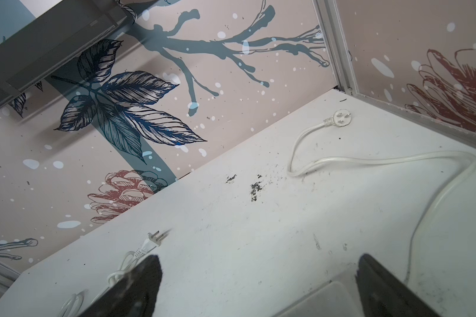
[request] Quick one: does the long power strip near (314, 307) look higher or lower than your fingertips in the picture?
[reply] Lower.
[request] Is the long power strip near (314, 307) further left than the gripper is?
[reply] Nope.
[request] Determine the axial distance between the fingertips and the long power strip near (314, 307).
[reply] Approximately 4.9 cm.
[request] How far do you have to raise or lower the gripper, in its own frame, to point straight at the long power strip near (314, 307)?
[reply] 13.3 cm down.
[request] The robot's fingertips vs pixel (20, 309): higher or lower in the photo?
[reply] Higher.
